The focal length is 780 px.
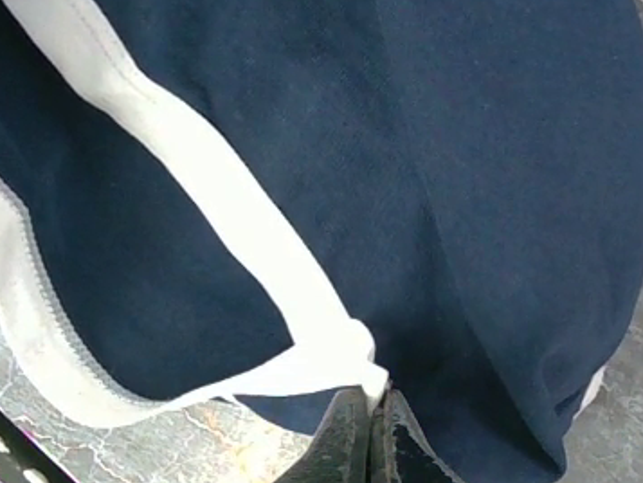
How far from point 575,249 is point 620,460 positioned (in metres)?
0.06

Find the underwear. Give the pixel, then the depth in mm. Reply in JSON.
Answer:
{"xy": [431, 119], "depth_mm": 175}

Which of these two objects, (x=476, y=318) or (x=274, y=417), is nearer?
(x=476, y=318)

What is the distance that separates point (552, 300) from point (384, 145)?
5.4 cm

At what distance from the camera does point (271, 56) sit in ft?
0.62

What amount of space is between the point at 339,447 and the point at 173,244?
0.10 metres

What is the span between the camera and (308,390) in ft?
0.63

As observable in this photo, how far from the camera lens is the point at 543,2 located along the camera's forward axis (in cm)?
17.1

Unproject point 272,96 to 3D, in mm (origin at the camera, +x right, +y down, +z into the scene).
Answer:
(-11, -34, 191)

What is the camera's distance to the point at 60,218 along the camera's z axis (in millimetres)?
199

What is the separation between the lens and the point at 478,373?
0.19 m

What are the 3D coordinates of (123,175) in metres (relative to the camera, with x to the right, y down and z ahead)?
(-0.048, -0.016, 0.199)

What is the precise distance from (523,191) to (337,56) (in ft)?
0.18

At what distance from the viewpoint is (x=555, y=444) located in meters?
0.18

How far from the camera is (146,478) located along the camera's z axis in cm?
21.4

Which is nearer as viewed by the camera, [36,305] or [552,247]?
[552,247]

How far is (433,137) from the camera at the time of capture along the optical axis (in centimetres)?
17.5
